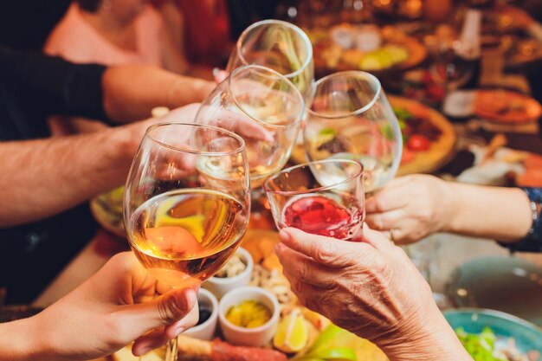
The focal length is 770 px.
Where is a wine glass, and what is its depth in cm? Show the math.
Location: (354, 125)
Edge pixels: (322, 78), (390, 179)
Size in the image = sqrt((390 - 322)^2 + (179 - 78)^2) = 122 px
Physical size: about 12.0 cm
Depth = focal length * physical size / size in the image = 770 * 12.0 / 122 = 75.7 cm
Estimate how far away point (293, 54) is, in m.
0.799
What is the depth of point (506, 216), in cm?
88.5
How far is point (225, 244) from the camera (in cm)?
58.5
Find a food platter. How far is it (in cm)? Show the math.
Location: (417, 156)
Edge pixels: (293, 151), (455, 135)
Size in the image = sqrt((455 - 293)^2 + (151 - 135)^2) = 163 px
Physical size: about 25.7 cm
Depth = focal length * physical size / size in the image = 770 * 25.7 / 163 = 121.4 cm
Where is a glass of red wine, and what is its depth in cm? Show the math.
Location: (319, 198)
Edge pixels: (265, 191), (364, 203)
Size in the image = sqrt((364 - 265)^2 + (203 - 191)^2) = 100 px
Physical size: about 8.4 cm
Depth = focal length * physical size / size in the image = 770 * 8.4 / 100 = 64.7 cm
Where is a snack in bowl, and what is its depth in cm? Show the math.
Location: (244, 331)
Edge pixels: (238, 288), (259, 346)
Size in the image = sqrt((259 - 238)^2 + (346 - 288)^2) = 62 px
Physical size: about 6.2 cm
Depth = focal length * physical size / size in the image = 770 * 6.2 / 62 = 77.0 cm
